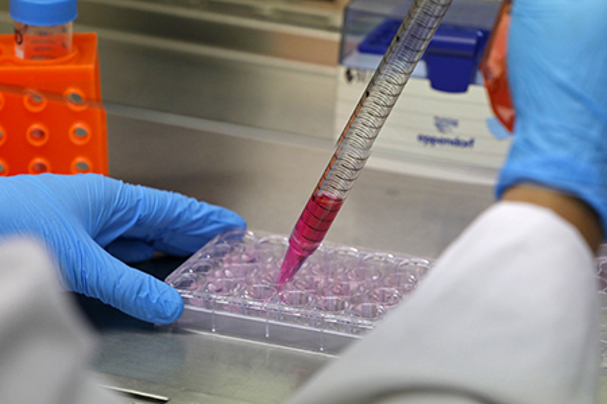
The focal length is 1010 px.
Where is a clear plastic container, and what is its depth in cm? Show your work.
Position in the image: (296, 305)
Endpoints: (166, 280), (412, 291)
Size in the image = sqrt((412 - 166)**2 + (291 - 280)**2) = 246 px
Physical size ~ 10.8 cm
Depth = focal length * physical size / size in the image = 1010 * 10.8 / 246 = 44.3 cm
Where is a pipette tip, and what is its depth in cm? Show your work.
Position in the image: (290, 265)
Endpoints: (278, 287), (297, 252)
Size in the image = sqrt((297 - 278)**2 + (287 - 252)**2) = 40 px
Physical size ~ 1.8 cm
Depth = focal length * physical size / size in the image = 1010 * 1.8 / 40 = 45.5 cm
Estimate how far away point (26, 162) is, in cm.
47.9
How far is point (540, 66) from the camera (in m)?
0.32
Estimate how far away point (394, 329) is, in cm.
30.2
